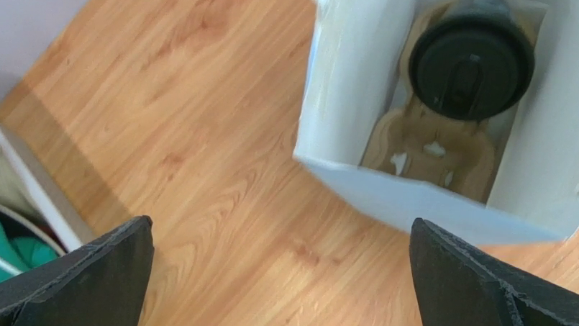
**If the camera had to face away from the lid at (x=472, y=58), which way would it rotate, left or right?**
left

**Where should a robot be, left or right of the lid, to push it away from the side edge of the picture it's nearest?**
right

